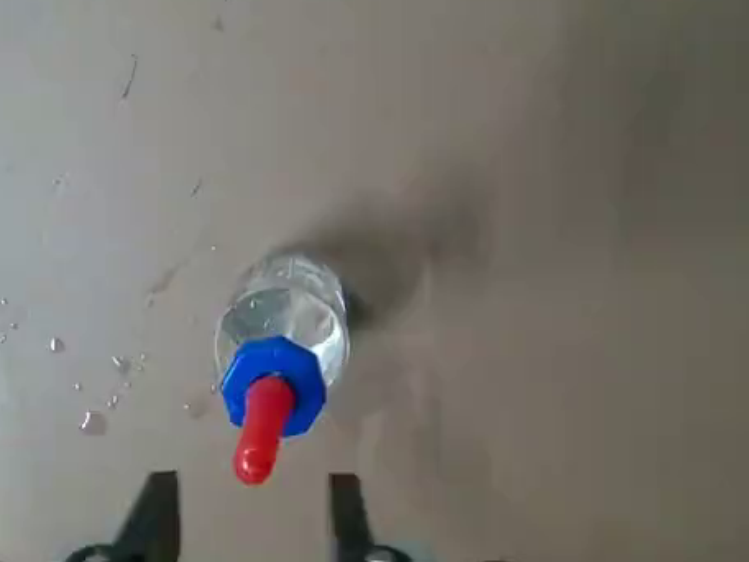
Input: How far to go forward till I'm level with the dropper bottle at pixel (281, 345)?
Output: 7 centimeters.
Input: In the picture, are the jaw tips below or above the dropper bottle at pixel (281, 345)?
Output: Below.
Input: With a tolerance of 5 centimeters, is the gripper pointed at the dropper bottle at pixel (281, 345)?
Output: Yes.
